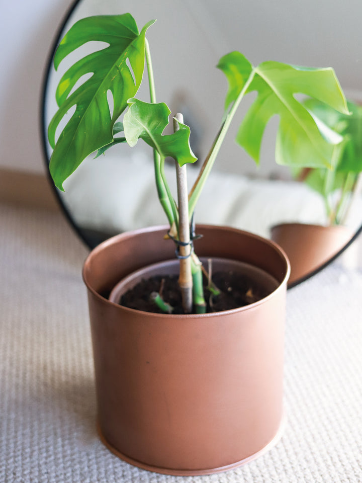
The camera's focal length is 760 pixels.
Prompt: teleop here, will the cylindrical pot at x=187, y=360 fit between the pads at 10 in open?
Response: yes

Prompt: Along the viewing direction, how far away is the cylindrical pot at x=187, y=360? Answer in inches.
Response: 23.7 in

